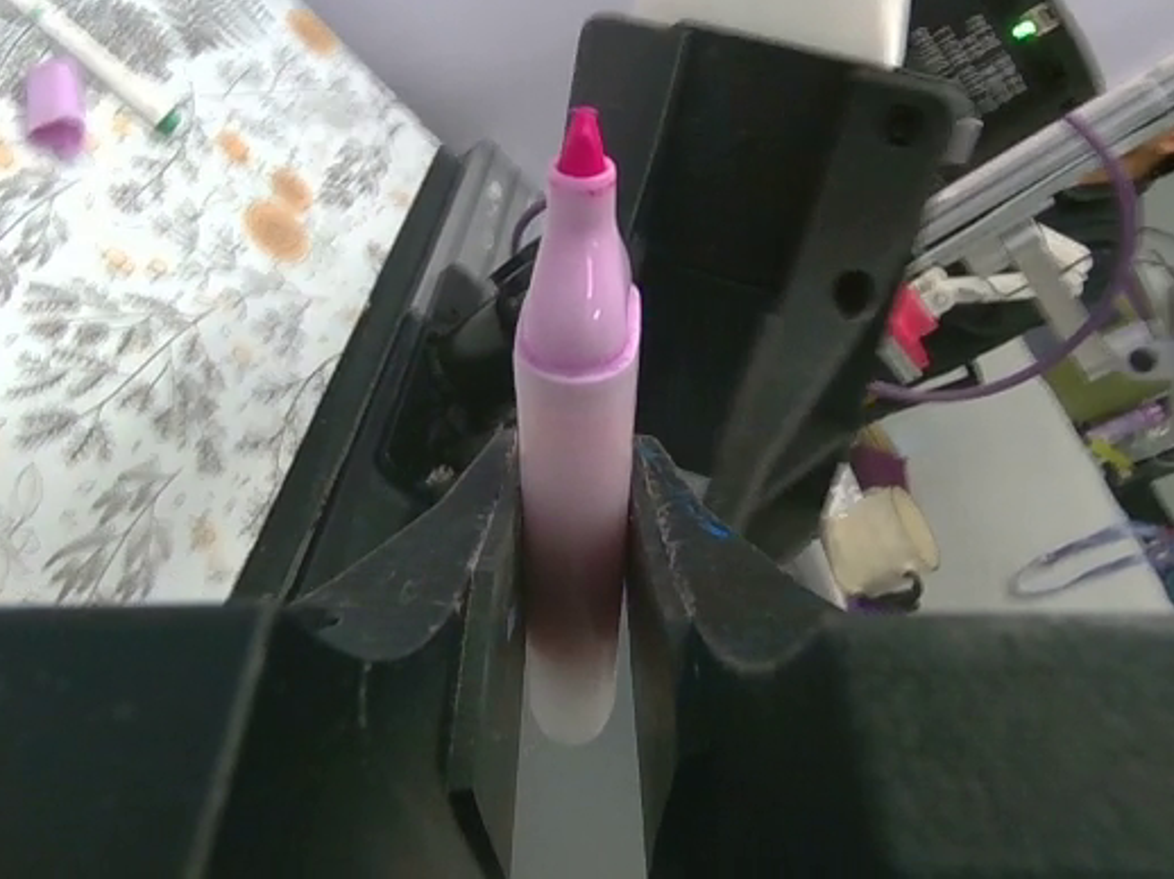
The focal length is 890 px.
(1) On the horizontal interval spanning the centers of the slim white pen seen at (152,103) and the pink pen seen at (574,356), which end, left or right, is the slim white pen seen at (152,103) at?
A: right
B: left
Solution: B
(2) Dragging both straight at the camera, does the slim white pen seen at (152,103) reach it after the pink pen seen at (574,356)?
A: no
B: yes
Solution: B
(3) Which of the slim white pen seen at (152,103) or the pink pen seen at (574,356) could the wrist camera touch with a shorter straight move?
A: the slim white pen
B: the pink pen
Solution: B
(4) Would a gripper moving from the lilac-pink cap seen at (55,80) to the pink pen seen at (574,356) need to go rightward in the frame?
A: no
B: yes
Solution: B
